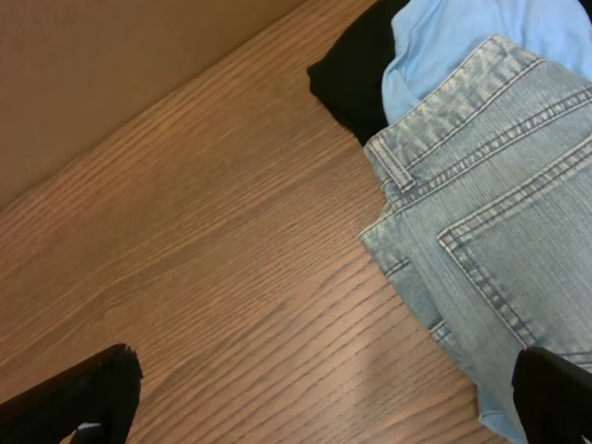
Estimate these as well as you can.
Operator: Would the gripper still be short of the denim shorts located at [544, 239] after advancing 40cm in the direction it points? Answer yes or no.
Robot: No.
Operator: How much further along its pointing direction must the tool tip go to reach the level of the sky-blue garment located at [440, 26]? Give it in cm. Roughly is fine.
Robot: 28
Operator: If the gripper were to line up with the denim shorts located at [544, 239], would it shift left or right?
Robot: right
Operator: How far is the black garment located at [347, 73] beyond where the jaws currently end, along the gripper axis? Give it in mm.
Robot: 291
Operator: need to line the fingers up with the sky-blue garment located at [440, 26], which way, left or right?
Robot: right
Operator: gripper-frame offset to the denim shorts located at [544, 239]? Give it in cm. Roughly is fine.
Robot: right: 14 / down: 5 / forward: 16
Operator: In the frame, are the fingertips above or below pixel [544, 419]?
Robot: Above.
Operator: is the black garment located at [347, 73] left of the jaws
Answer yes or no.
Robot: No.
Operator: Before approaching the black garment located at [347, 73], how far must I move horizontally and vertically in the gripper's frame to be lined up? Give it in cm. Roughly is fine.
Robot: right: 2 / up: 4
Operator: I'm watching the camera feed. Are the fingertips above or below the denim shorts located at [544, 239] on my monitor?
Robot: Below.
